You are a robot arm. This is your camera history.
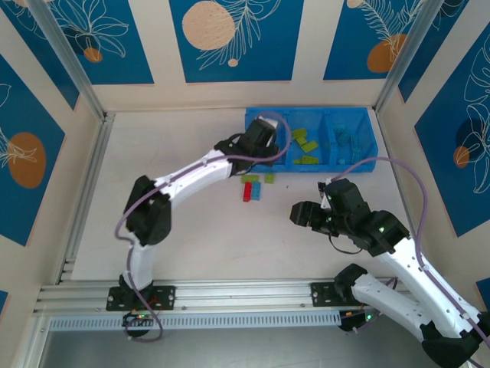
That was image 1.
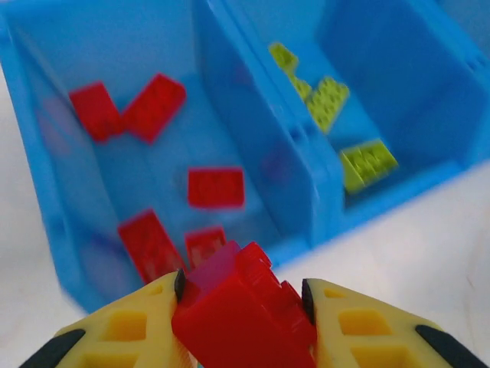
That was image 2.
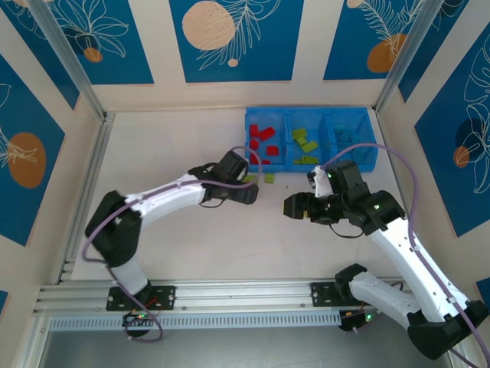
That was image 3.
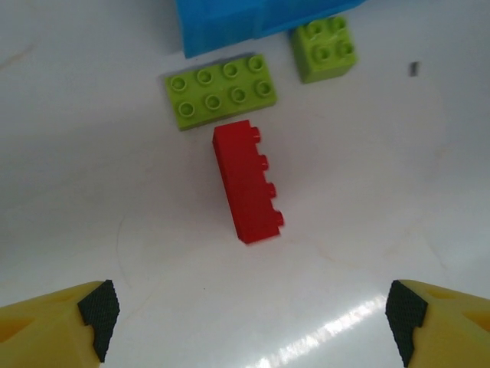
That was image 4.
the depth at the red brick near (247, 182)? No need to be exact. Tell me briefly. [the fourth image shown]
That's 16 centimetres.
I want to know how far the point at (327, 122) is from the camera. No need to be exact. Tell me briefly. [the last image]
20 centimetres or so.
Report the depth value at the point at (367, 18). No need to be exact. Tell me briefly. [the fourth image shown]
Somewhere near 21 centimetres.
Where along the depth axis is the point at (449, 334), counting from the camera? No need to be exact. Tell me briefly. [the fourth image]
About 7 centimetres from the camera.
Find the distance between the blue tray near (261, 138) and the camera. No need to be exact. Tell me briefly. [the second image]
About 22 centimetres from the camera.
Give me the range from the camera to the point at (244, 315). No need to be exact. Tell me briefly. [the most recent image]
The depth is 18 centimetres.
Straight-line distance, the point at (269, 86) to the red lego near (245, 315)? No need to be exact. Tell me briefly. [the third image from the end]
16 centimetres or so.
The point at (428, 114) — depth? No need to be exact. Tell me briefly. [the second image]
Close to 26 centimetres.
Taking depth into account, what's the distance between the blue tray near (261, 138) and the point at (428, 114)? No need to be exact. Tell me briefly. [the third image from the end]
Best guess: 16 centimetres.
